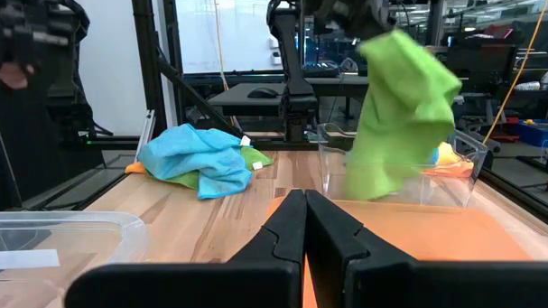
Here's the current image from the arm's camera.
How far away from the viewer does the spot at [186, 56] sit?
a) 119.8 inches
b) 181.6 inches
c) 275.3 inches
a
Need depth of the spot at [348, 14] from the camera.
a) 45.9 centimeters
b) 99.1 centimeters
a
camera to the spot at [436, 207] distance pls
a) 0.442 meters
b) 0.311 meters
a
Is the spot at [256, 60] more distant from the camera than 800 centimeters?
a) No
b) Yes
a
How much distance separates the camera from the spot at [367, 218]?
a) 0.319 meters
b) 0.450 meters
b
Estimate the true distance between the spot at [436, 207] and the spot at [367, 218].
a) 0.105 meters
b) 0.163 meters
a
